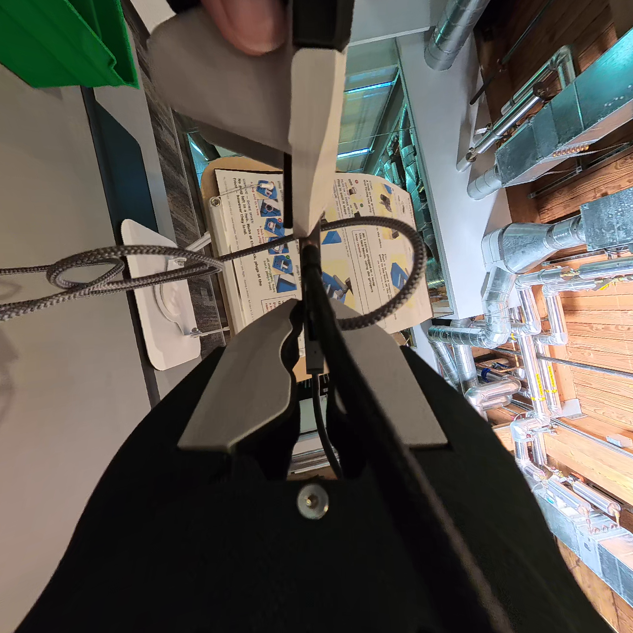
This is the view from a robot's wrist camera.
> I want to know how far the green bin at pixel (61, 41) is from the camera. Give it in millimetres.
231 mm.
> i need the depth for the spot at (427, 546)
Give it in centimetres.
4.5 cm.
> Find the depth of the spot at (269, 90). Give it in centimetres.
8.2 cm.
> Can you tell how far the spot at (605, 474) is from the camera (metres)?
2.044 m.
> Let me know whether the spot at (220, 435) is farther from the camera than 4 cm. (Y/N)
Y.
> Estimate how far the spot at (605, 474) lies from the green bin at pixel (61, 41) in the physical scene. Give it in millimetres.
3376 mm.
